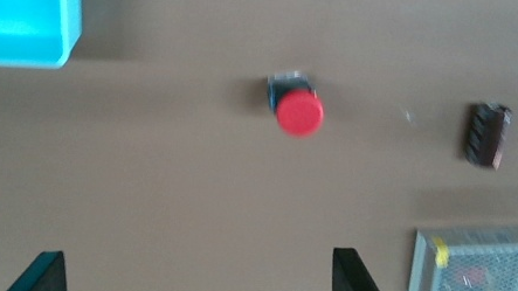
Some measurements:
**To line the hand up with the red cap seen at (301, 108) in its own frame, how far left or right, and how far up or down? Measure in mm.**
Right: 67 mm / up: 29 mm

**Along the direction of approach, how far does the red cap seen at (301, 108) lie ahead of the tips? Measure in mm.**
205 mm

